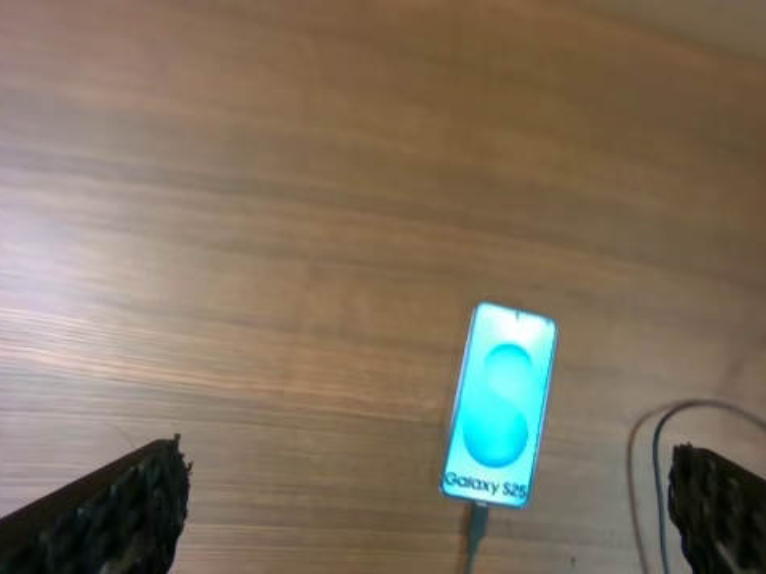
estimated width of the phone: 7.0cm.
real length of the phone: 14.6cm.
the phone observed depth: 40.7cm.
